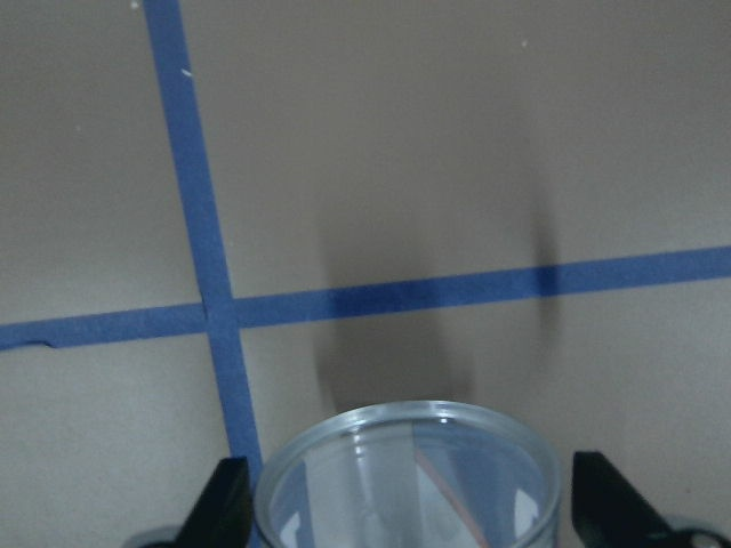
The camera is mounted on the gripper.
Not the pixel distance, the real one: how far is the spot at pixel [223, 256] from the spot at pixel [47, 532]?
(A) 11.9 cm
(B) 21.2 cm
A
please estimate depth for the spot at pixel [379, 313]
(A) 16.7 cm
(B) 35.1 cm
A
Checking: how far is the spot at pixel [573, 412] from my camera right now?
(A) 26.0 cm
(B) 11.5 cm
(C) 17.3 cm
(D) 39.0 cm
C
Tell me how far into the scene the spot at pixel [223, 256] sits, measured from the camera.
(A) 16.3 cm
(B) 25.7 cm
A
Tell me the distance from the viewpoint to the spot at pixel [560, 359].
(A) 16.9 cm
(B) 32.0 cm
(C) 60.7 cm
A
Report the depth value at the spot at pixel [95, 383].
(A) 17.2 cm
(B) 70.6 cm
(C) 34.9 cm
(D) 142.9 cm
A
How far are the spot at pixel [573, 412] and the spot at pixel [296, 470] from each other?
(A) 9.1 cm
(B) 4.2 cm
A
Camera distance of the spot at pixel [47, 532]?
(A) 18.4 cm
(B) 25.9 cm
A
